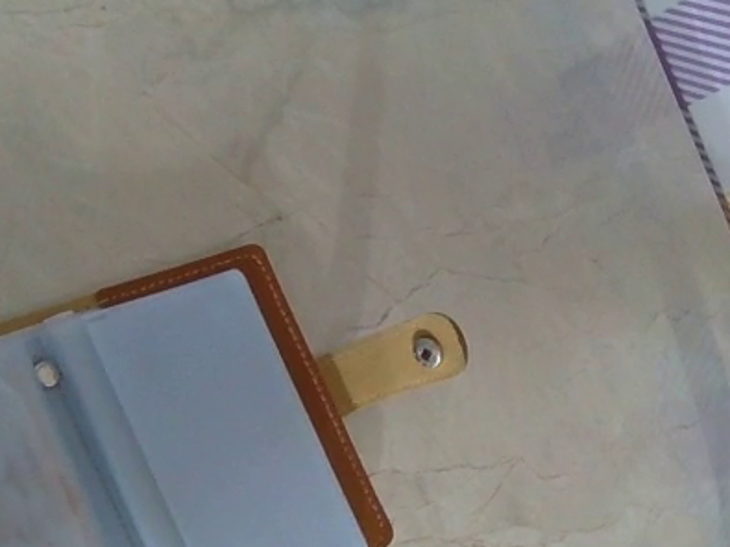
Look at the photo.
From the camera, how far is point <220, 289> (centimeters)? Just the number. 21.1
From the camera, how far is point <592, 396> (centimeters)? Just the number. 35.5
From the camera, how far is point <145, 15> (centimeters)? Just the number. 24.0
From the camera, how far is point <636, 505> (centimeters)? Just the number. 35.1
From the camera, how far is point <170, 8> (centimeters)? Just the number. 25.0
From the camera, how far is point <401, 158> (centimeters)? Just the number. 31.3
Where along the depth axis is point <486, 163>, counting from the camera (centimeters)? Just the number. 36.1
